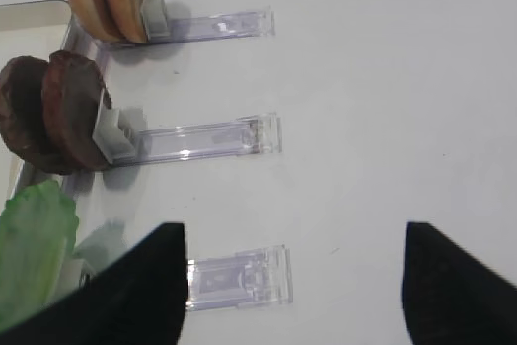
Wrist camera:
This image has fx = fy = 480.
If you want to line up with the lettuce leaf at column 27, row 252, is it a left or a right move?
Left, that's it.
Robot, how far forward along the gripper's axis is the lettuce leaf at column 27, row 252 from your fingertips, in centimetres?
Looks like 12.6 centimetres.
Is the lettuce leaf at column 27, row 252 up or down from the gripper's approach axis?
Move down.
